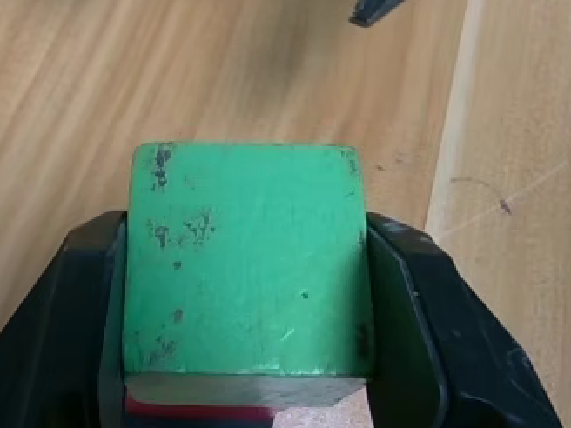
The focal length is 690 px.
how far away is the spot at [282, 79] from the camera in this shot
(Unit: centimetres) The depth is 23.9 cm.
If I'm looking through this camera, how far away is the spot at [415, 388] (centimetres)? 9.2 cm from the camera.
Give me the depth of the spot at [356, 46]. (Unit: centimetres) Roughly 25.0 cm.
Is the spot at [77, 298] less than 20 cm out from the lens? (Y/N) Y.
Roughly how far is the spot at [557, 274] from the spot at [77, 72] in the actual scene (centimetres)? Around 16.9 cm.
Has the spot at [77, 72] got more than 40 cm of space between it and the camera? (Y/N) N.
